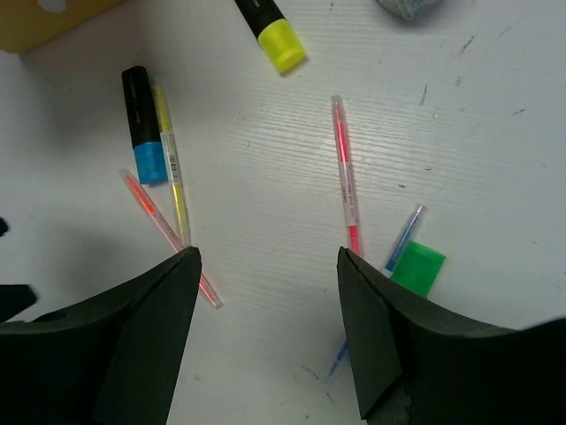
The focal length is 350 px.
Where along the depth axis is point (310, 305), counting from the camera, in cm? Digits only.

27.5

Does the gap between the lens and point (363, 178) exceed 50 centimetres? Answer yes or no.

no

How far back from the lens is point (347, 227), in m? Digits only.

0.266

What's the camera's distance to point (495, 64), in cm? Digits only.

24.0

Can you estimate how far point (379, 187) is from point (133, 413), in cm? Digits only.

22.0

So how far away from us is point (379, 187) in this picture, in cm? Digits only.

26.1

